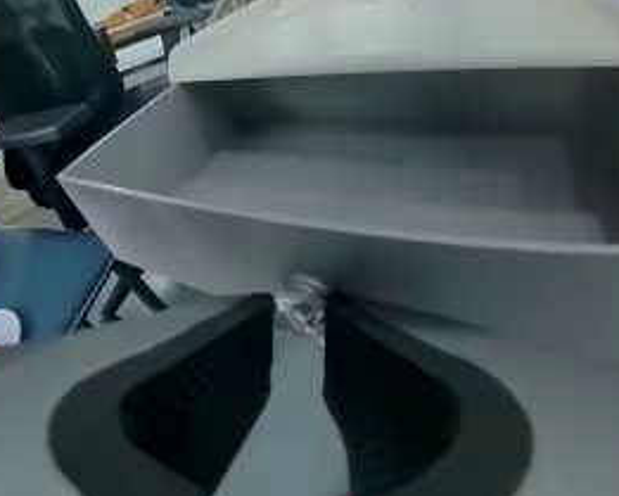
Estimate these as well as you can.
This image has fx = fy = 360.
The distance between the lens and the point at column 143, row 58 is 132 cm.
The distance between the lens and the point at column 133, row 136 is 17 cm.
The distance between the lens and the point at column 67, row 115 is 46 cm.
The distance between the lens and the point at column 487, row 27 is 13 cm.
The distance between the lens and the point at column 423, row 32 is 14 cm.
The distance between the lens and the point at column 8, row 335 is 47 cm.
